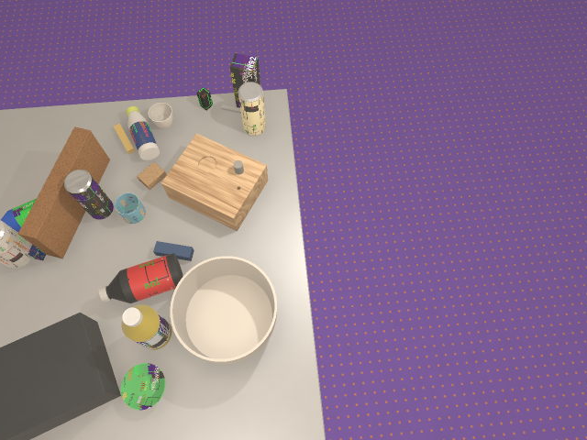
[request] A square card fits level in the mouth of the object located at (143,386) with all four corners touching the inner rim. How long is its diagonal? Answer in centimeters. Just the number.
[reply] 8
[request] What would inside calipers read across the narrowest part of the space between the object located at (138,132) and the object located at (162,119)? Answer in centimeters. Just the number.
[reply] 1
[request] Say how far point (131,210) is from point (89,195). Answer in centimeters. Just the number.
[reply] 12
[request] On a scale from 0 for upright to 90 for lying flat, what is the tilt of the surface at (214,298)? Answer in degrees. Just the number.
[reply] 90
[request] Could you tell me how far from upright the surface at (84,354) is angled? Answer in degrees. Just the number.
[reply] 90
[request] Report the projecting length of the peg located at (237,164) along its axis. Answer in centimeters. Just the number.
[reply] 3
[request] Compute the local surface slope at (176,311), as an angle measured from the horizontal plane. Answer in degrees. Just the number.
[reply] 86
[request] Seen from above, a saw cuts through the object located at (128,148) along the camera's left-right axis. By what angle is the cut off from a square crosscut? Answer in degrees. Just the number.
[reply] 32
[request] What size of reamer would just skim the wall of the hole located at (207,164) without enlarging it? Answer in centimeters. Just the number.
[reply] 4
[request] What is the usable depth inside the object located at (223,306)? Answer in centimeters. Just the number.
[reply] 9
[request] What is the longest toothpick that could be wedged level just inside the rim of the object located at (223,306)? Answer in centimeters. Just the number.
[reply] 19
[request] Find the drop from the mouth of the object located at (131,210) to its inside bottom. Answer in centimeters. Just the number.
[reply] 4
